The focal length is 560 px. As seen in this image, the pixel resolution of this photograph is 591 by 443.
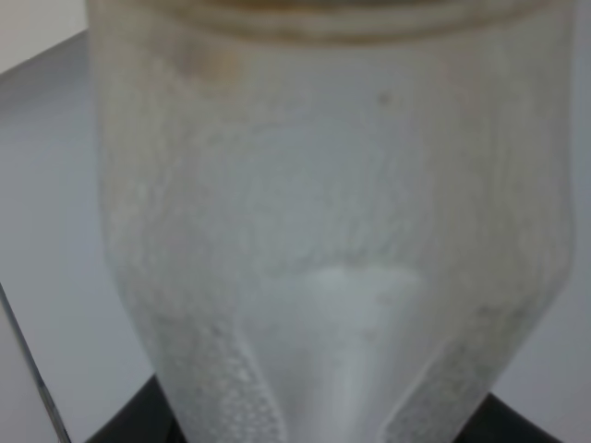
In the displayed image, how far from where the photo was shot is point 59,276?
31.5 centimetres

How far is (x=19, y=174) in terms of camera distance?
1.054 ft

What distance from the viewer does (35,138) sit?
32.1 cm

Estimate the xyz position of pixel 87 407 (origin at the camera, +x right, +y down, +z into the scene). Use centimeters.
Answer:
(-11.2, 9.9, 30.3)

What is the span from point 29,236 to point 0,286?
0.032 metres

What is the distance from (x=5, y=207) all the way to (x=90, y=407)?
0.123 m

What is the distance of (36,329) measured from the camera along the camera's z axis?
1.020ft

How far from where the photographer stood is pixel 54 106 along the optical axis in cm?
31.6

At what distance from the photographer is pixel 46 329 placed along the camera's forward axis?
311mm

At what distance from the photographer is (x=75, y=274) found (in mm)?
315

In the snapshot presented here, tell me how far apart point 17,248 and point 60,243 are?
2.4 centimetres

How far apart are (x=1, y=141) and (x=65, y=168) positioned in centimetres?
3.9

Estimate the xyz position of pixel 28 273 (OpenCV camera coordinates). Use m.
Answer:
(-0.150, 0.029, 0.316)

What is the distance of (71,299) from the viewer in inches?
12.29
